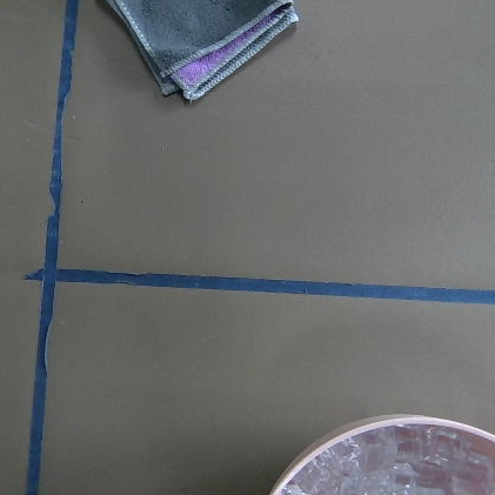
depth of the ice at (475, 472)
Give it in inches.
=> ~13.7 in
Teleop here, how wide is the ice at (475, 472) so I can set the jaws? Give it in inches.
=> ~1.0 in
